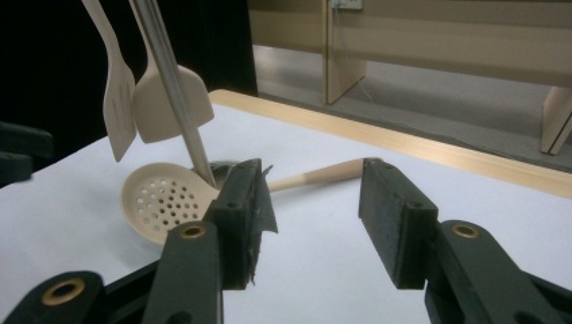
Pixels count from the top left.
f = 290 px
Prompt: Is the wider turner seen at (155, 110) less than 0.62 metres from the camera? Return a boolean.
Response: true

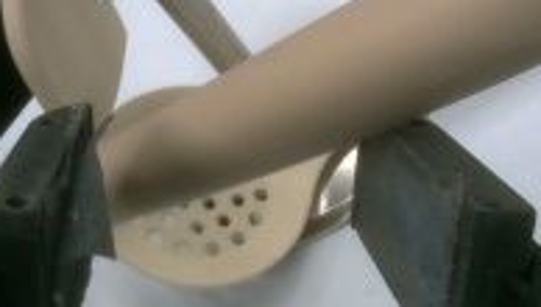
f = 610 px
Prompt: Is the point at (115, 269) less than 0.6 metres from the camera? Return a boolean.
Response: true

